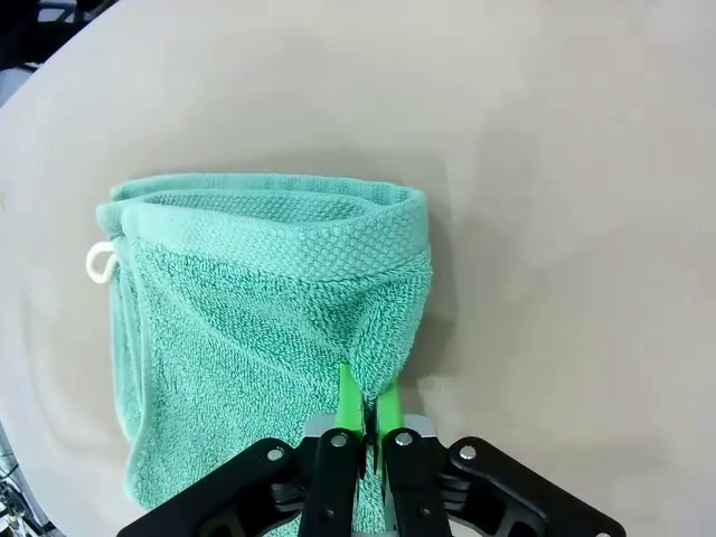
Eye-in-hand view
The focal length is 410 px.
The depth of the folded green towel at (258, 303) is 14.1 cm.
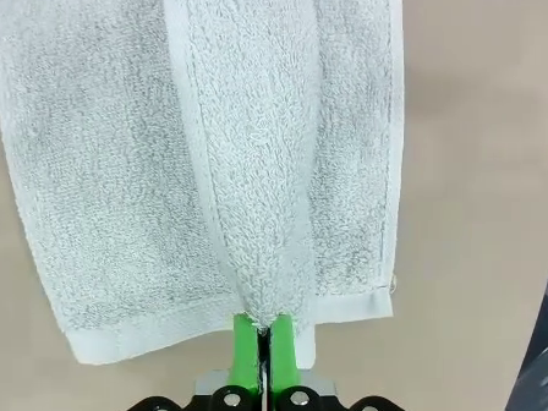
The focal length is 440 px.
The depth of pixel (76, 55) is 16.1 cm.
